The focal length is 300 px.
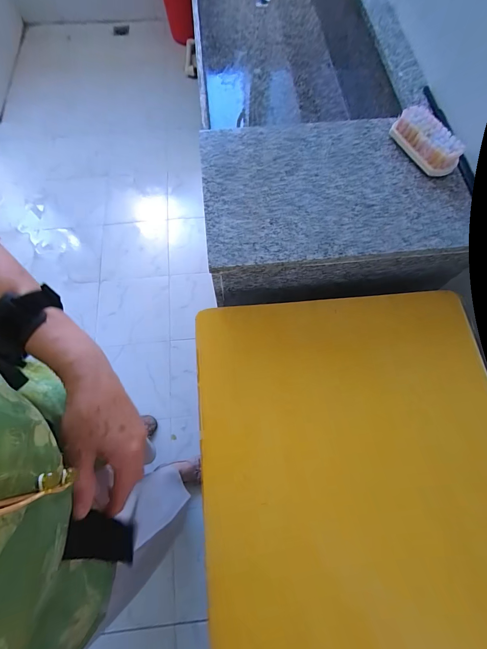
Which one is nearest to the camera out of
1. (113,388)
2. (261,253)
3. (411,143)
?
(113,388)

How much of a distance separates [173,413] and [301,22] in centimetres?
131.6

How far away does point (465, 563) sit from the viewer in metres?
0.365

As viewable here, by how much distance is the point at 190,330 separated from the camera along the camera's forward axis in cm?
125.7

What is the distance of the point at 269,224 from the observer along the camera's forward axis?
41.7 cm

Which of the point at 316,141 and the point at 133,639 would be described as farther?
the point at 133,639

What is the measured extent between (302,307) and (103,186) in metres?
1.548

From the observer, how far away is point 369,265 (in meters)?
0.430

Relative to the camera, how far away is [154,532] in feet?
1.747

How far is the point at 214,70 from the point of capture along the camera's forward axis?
877 mm

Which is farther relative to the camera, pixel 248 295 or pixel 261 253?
pixel 248 295

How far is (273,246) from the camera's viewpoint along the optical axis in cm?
40.5

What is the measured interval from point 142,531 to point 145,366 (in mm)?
738

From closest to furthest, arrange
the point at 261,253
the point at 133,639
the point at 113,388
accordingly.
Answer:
the point at 113,388
the point at 261,253
the point at 133,639

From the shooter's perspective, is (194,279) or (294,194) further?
(194,279)

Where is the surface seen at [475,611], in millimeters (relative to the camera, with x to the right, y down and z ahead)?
(265, 329, 346)

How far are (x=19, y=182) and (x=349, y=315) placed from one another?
1896 mm

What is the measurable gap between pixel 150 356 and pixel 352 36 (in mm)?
1140

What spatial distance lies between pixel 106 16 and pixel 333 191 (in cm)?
236.3

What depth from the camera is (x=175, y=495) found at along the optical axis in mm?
773

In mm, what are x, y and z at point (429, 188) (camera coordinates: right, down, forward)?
(270, -198, 438)

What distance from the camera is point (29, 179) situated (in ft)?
5.185

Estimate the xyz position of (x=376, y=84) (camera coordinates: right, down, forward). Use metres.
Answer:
(0.281, -0.509, 0.642)
